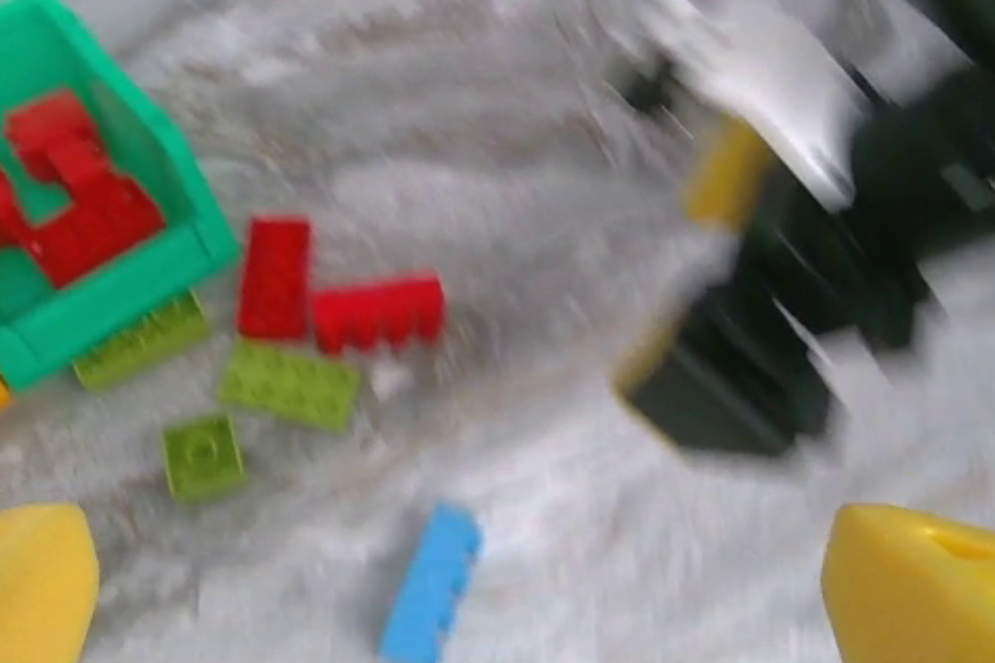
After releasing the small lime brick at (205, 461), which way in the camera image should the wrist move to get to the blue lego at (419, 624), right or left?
Right.
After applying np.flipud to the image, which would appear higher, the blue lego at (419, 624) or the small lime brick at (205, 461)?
The blue lego.
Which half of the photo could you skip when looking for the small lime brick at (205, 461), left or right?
Right.
